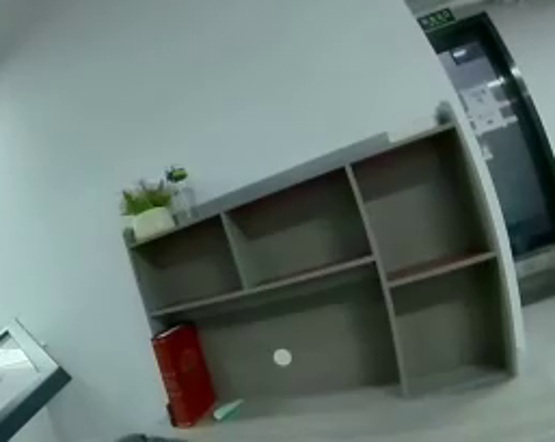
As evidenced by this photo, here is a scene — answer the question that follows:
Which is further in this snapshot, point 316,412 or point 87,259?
point 87,259

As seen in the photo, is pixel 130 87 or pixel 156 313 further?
pixel 130 87

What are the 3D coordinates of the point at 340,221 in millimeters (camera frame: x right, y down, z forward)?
(160, -1, 877)

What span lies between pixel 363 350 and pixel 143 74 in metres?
1.07

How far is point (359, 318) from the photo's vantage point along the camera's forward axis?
855mm

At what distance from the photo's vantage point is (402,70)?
2.823 feet

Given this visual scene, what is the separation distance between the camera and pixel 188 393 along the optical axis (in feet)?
2.63

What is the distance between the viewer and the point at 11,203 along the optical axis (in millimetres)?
1131

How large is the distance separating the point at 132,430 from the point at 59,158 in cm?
112.0

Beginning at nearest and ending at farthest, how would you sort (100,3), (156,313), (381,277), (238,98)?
(381,277) → (156,313) → (238,98) → (100,3)

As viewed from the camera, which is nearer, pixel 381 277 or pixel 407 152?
pixel 381 277

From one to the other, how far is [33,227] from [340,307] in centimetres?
120.9

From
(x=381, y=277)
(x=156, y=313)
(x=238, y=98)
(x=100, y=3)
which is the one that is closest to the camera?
(x=381, y=277)

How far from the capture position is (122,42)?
1.02 m

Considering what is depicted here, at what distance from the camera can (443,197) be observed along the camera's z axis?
0.83 metres

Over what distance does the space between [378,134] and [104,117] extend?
34.45 inches

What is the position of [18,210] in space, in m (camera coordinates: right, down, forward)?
(-1.108, -0.083, 1.123)

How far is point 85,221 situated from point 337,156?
0.87 meters

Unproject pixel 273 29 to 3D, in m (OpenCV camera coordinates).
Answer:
(0.017, -0.556, 0.926)

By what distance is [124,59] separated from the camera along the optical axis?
40.13 inches

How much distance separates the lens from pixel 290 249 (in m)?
0.90

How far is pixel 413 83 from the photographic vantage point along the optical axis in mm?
855

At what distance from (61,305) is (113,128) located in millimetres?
733
